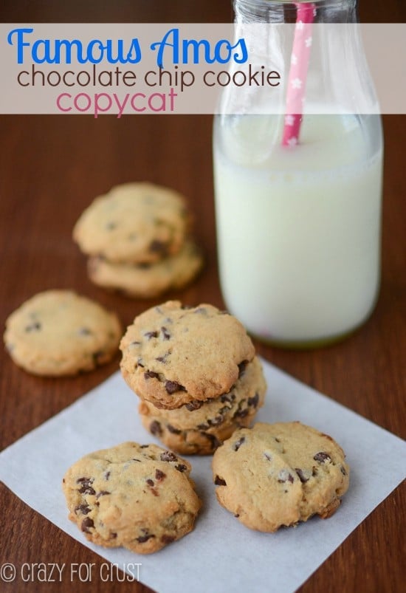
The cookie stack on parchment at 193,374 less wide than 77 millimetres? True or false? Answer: True.
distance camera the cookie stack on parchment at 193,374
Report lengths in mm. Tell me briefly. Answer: 445 millimetres.
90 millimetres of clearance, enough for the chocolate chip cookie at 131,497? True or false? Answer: True.
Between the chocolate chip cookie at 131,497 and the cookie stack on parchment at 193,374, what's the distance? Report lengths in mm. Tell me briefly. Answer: ~49 millimetres
